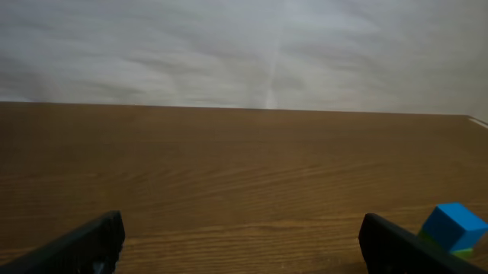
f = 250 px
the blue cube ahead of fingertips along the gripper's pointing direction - 13 centimeters.
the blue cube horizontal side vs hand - Right.
